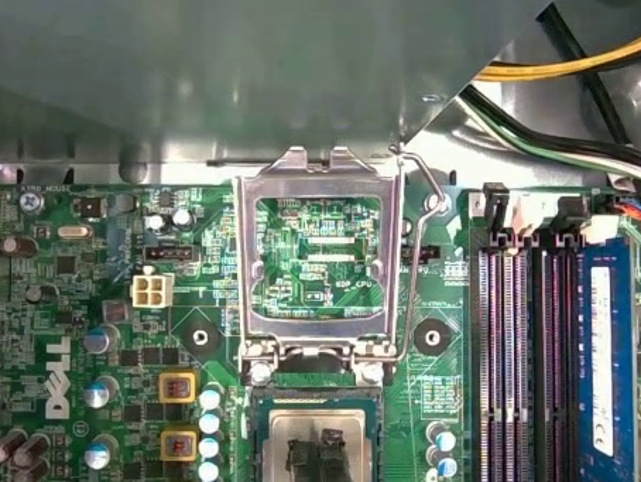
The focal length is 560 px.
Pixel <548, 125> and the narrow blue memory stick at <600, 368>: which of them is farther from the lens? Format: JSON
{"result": "pixel <548, 125>"}
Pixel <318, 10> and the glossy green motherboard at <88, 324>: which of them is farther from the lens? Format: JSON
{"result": "glossy green motherboard at <88, 324>"}
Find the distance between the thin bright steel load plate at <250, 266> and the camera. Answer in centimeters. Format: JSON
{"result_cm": 18}
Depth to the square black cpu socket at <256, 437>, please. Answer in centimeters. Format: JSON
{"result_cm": 18}
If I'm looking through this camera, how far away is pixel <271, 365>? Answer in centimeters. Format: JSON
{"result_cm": 18}
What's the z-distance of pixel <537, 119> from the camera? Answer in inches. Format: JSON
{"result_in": 8}
